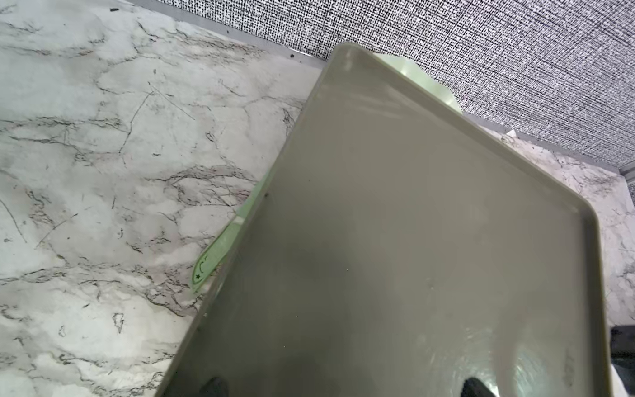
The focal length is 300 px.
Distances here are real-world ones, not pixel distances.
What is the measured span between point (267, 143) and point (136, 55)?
167mm

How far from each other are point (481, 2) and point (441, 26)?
0.053 metres

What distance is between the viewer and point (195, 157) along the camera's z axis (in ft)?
1.116

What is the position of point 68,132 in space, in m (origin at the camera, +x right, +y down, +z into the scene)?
(-0.237, -0.058, 0.309)

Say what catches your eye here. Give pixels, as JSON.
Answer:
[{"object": "pale green utensil", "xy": [215, 259]}]

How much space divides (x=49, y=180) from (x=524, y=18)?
0.588 meters

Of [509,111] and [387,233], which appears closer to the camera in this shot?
[387,233]

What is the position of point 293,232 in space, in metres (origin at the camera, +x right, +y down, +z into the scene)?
(-0.009, 0.013, 0.122)

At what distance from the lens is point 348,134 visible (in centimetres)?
14.9

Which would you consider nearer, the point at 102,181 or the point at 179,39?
the point at 102,181

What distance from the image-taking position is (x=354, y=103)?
0.514ft

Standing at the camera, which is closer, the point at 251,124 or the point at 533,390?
the point at 533,390

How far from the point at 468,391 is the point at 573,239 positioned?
0.147 metres

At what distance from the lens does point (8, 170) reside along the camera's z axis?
28.2cm

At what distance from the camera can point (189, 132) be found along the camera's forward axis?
1.141ft

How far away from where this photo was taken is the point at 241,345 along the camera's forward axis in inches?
3.90

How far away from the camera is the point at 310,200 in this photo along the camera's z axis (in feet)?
0.427

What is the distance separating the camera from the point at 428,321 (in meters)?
0.127
